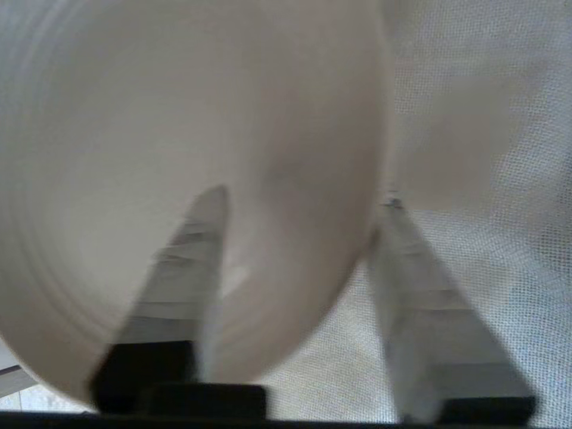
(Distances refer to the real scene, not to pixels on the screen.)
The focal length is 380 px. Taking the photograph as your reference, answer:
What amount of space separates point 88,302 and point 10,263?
42 mm

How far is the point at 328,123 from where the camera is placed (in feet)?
0.438

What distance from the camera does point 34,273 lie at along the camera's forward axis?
0.175 m

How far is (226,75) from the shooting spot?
0.492 feet

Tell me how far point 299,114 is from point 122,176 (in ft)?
0.280

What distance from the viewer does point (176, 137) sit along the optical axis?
0.526 feet

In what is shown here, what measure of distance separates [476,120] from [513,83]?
0.012 metres

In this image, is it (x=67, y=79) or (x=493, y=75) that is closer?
(x=493, y=75)

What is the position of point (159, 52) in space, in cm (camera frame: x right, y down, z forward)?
(-5.2, -6.7, 15.5)

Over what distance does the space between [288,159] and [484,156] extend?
0.065 metres

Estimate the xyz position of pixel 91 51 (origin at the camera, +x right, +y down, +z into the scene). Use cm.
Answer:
(-8.5, -7.1, 16.2)

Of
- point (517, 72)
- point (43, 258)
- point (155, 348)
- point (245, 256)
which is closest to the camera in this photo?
point (155, 348)

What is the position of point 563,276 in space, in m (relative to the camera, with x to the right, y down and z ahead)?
(0.069, 0.016, 0.099)

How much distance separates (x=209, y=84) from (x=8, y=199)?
0.114 metres

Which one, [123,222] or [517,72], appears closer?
[517,72]

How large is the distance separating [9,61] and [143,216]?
9.2 cm

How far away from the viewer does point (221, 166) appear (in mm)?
156

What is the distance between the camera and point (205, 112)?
155mm

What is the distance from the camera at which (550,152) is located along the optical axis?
0.333 ft

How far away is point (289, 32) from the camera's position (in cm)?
13.6

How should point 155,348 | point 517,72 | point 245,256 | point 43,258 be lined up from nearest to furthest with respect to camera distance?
point 155,348 → point 517,72 → point 245,256 → point 43,258

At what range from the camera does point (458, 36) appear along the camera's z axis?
11.1 centimetres

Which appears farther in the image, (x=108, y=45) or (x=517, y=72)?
(x=108, y=45)
